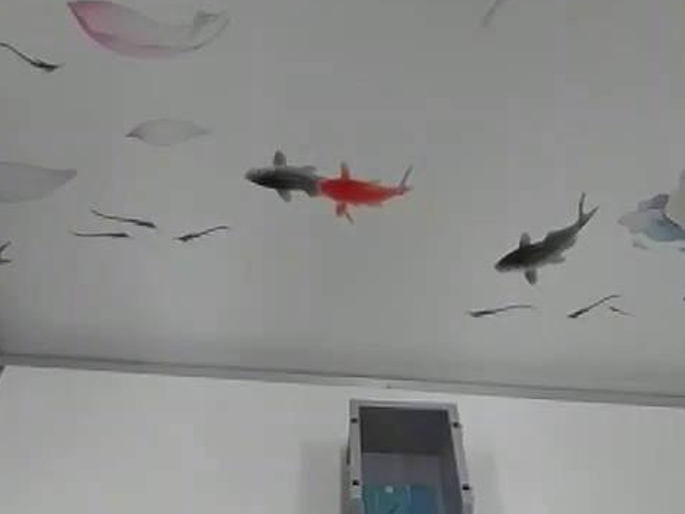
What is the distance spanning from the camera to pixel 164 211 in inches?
36.77

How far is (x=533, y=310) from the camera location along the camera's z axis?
0.997 m

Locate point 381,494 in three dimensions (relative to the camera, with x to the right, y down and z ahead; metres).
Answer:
(0.043, 0.266, 0.850)

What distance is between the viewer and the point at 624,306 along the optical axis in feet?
3.239

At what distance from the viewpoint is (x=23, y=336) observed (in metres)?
1.035

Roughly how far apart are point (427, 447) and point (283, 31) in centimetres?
48.7

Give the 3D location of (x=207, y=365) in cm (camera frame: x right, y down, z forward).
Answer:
(-18.2, 14.7, 103.0)

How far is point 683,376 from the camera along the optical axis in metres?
1.042

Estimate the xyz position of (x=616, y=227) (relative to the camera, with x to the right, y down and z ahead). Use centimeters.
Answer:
(32.7, -3.4, 93.8)

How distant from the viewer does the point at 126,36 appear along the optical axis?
827 mm

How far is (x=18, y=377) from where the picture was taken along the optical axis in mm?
997

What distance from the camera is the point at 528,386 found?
1.050m

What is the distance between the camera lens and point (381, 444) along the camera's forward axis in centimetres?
89.5
